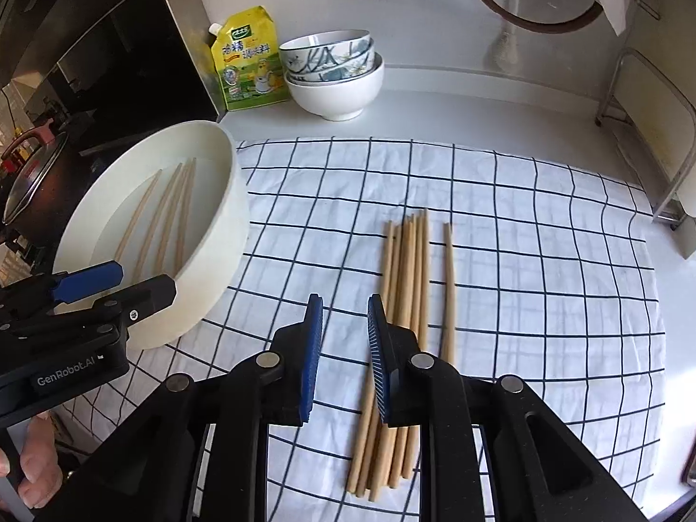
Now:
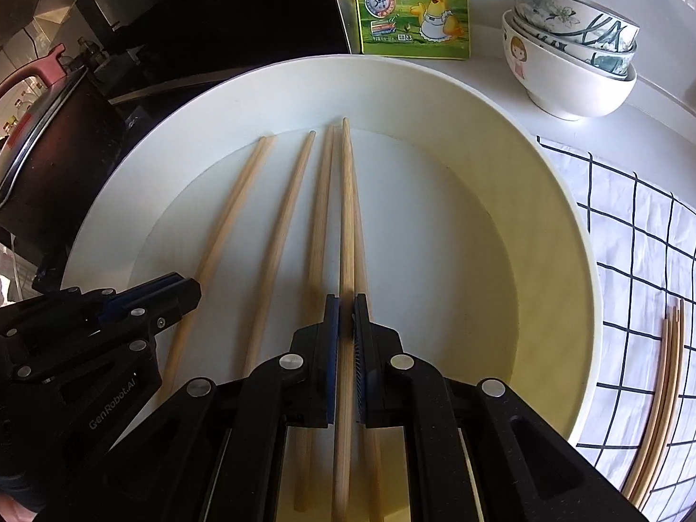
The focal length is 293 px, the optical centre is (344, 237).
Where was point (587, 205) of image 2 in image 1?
[324, 167]
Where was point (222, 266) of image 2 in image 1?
[135, 230]
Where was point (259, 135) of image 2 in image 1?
[157, 168]
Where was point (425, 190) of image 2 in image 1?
[218, 180]
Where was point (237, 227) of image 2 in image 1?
[143, 212]
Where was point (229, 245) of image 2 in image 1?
[139, 220]
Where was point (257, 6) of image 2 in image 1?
[161, 89]
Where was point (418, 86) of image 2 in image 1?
[209, 131]
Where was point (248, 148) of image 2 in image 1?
[152, 176]
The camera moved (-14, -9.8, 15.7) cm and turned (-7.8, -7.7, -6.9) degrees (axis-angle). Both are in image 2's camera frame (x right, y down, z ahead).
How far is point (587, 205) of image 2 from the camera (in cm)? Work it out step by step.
Match in image 1: (324, 167)
Lens distortion: too large to triangulate
Estimated depth ≈ 15.3 cm
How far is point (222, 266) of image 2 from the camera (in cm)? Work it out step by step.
Match in image 1: (135, 230)
Lens distortion: too large to triangulate
Estimated depth ≈ 16.7 cm
